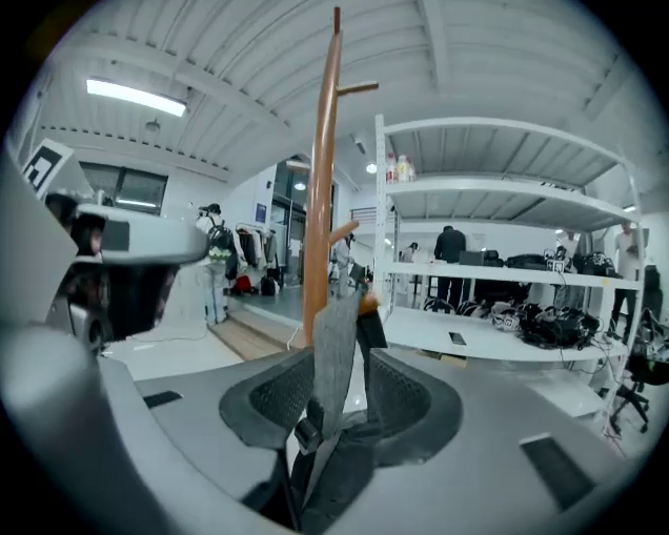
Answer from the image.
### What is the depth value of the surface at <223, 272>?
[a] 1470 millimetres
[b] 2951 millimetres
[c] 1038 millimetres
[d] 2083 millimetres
d

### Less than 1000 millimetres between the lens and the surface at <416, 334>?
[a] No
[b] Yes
b

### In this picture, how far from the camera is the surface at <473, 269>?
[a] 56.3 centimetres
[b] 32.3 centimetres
a

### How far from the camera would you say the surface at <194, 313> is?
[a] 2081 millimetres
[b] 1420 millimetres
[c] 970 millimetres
a

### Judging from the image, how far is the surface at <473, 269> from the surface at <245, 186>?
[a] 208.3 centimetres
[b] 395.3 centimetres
b

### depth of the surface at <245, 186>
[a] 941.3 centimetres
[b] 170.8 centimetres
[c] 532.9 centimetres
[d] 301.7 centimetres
d

